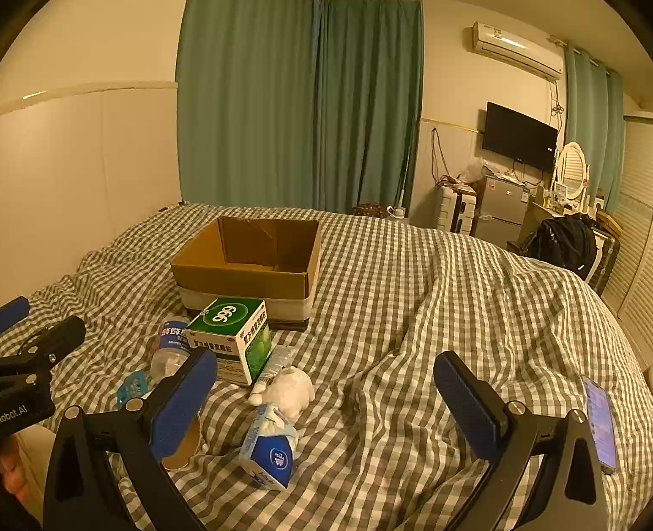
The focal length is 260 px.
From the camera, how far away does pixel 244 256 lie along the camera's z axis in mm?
537

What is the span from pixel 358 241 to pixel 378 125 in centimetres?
191.7

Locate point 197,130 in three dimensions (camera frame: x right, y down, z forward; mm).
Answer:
(-561, -597, 930)

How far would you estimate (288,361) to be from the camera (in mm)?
334

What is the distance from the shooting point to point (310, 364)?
1.117 feet

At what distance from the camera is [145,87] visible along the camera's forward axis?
0.550 metres

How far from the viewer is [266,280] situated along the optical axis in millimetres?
346

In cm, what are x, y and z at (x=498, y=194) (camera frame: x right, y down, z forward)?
(125.7, -53.3, 156.6)

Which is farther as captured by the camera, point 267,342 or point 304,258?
point 304,258

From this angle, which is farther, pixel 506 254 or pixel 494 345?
pixel 506 254

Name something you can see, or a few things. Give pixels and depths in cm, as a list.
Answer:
- green medicine box (230, 338): 26.4 cm

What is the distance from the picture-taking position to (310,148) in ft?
7.179

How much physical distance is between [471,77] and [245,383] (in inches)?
99.23

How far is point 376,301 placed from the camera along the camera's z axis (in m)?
0.451

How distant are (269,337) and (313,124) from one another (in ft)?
7.319

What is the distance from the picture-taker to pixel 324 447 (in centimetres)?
20.8

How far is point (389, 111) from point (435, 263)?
2.059m

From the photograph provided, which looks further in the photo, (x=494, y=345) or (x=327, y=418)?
(x=494, y=345)
